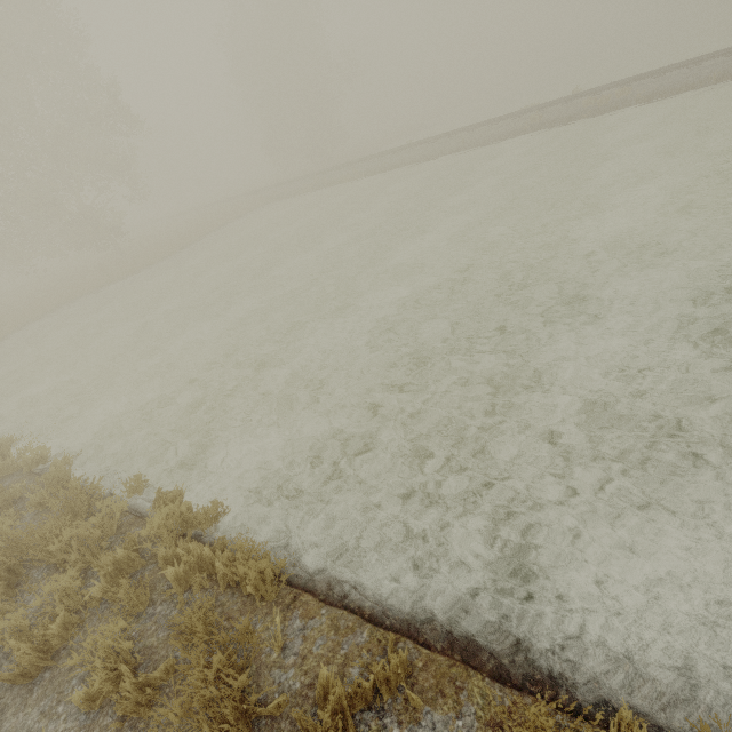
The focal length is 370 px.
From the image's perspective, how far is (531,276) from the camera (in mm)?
8367

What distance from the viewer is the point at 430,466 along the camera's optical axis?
491cm

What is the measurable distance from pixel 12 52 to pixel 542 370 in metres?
31.3

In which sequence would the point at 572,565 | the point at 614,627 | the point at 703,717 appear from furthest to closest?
the point at 572,565
the point at 614,627
the point at 703,717

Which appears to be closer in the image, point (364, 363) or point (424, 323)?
point (364, 363)

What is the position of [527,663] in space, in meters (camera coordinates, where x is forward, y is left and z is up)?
(2.83, -1.25, -2.31)

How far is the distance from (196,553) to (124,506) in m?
1.67

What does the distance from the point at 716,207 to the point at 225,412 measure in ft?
39.4

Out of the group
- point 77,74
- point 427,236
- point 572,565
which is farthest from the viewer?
point 77,74

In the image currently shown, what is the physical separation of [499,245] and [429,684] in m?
10.2

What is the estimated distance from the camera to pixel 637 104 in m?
18.8

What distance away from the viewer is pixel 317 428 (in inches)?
247

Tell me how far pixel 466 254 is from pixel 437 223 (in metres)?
4.10

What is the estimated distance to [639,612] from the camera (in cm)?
302

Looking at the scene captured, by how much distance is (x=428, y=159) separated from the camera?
987 inches

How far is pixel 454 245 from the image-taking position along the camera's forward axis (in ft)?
37.7

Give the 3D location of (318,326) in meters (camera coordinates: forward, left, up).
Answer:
(9.58, 1.24, 1.03)

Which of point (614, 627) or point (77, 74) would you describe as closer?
point (614, 627)

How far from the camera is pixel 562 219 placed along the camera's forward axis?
1070 cm

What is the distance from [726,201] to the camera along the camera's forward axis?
858cm

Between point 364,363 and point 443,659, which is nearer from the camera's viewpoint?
point 443,659
